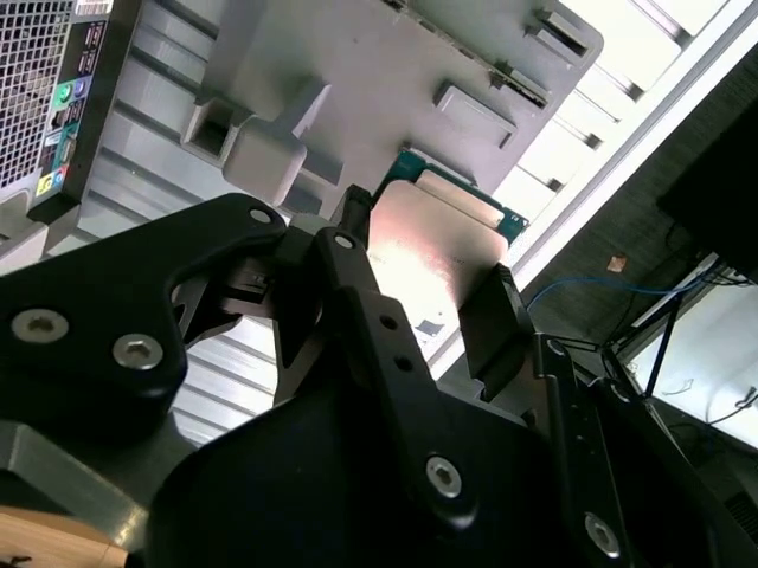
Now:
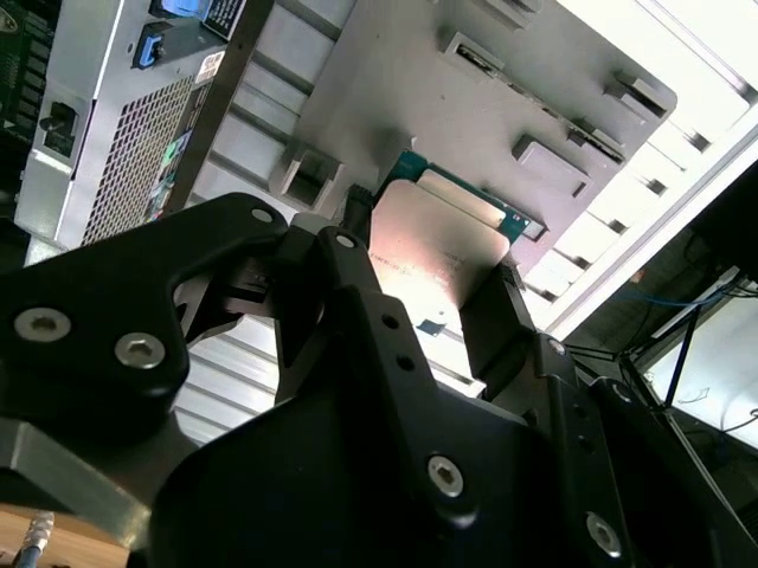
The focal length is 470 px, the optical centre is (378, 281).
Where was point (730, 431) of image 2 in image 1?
[715, 423]
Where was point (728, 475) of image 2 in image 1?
[714, 468]
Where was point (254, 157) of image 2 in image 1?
[164, 109]
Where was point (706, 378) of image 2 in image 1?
[689, 369]
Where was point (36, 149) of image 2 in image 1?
out of view
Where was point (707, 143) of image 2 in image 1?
[641, 92]
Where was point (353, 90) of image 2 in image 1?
[260, 32]
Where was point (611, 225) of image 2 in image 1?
[548, 183]
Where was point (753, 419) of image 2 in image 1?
[738, 411]
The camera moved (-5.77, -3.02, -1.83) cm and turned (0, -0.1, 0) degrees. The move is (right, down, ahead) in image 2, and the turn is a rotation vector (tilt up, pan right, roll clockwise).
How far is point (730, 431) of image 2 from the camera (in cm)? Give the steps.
Match in image 1: (715, 423)
Lens distortion: small
Corrected for the turn = (715, 423) rotated by (0, 0.1, 0) degrees = (716, 423)
Parallax in x = 716 - 730 = -14 px
Pixels from centre = 716 - 378 = 338 px
Depth = (focal length * move right - pixels from centre * move ahead) / parallax = (470 * (-5.77) - 338 * (-1.83)) / (-14) = (-2711.9 - (-618.54)) / (-14) = -2093.36 / (-14) = 149.5 cm
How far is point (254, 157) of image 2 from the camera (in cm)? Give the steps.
Match in image 1: (164, 109)
Lens distortion: small
Corrected for the turn = (164, 109) rotated by (0, 0.1, 0) degrees = (165, 109)
Parallax in x = 165 - 254 = -89 px
Pixels from centre = 165 - 378 = -213 px
Depth = (focal length * move right - pixels from centre * move ahead) / parallax = (470 * (-5.77) - (-213) * (-1.83)) / (-89) = (-2711.9 - 389.79) / (-89) = -3101.69 / (-89) = 34.9 cm
